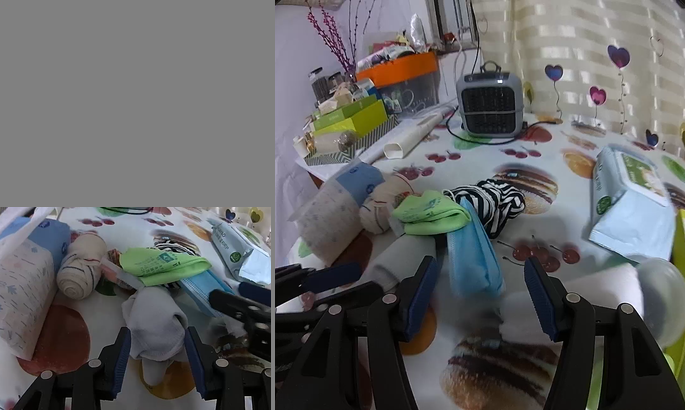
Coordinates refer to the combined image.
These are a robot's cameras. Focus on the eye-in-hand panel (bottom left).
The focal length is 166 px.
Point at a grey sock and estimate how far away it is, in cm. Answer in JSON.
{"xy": [154, 320], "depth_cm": 13.1}
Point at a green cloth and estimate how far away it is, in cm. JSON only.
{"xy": [162, 264], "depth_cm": 16.9}
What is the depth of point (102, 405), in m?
0.111
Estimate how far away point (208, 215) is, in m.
0.507
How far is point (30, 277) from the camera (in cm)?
10.4
